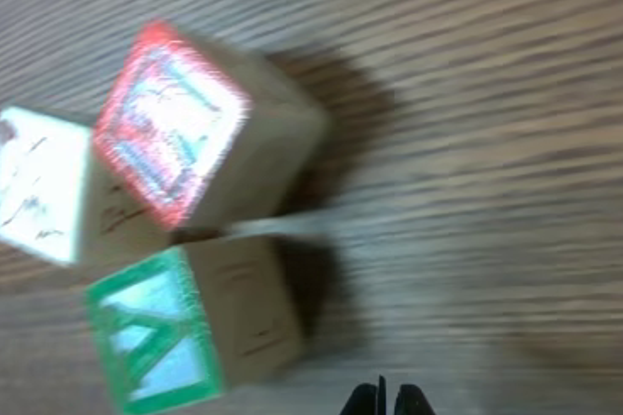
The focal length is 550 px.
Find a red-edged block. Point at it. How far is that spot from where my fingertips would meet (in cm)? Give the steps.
Where the fingertips would meet: pixel (388, 410), depth: about 9.5 cm
Red-edged block: pixel (209, 132), depth: about 10.0 cm
Ahead = object depth - fingertip depth = 10.0 - 9.5 = 0.5 cm
Right of the fingertips: about -3.3 cm
Down from the fingertips: about -4.9 cm
Total distance = sqrt(ahead^2 + right^2 + down^2) = sqrt(0.5^2 + (-3.3)^2 + (-4.9)^2) = 5.9 cm
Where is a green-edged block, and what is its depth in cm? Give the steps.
Pixel: (148, 319)
Opposite edges: (133, 266), (172, 406)
Apparent size = sqrt((172 - 133)^2 + (406 - 266)^2) = 145 px
True size: about 2.9 cm
Distance from the camera = focal length * true size / apparent size = 550 * 2.9 / 145 = 11.0 cm
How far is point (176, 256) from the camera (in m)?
0.10
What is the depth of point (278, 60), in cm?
12.9
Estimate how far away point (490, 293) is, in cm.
11.2
